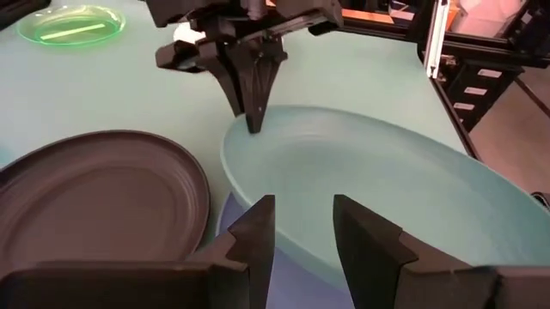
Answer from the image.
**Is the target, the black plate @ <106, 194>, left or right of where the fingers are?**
left

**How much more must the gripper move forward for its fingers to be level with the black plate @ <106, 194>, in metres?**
0.146

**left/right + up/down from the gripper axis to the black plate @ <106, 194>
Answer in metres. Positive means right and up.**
-0.180, -0.072

